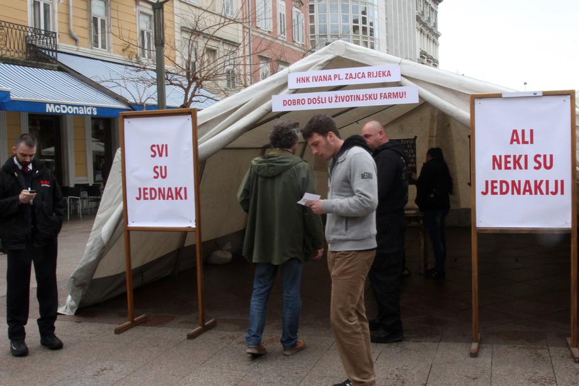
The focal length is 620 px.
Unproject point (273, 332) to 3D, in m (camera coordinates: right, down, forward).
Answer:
(-0.14, 1.23, 5.52)

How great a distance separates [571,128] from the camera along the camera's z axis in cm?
454

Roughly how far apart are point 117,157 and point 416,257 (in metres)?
5.07

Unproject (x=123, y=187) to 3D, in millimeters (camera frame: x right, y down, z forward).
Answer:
(-1542, -53, 5828)

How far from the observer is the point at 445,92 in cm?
538

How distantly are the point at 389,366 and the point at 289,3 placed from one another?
30.7m

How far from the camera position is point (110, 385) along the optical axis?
446 centimetres

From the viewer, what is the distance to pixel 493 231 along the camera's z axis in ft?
15.8

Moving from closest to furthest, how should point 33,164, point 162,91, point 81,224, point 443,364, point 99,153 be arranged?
1. point 443,364
2. point 33,164
3. point 162,91
4. point 81,224
5. point 99,153

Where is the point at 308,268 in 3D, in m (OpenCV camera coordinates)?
(0.26, 1.03, 8.45)

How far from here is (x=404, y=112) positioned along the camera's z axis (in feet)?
33.9

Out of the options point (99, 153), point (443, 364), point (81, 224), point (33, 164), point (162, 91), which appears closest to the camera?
point (443, 364)

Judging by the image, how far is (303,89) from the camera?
6107 millimetres

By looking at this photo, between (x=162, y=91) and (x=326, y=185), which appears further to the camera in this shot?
(x=326, y=185)

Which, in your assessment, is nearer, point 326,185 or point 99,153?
point 326,185

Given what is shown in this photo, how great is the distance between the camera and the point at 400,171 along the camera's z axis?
5.21 metres

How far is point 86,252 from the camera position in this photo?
611 centimetres

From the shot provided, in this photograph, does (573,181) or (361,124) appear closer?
(573,181)

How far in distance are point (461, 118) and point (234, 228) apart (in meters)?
4.86

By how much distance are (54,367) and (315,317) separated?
7.59 feet

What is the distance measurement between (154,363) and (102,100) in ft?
40.7

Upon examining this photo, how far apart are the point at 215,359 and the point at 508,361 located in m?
2.21

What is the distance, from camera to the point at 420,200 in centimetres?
774
